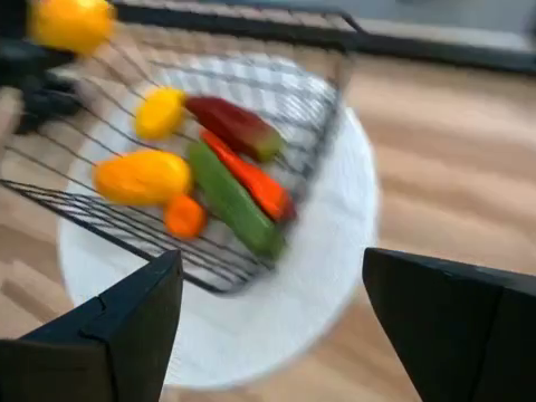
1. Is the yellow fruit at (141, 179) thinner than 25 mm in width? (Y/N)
N.
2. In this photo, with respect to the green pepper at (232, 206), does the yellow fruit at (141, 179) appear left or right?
left
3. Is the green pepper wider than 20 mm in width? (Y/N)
Y.
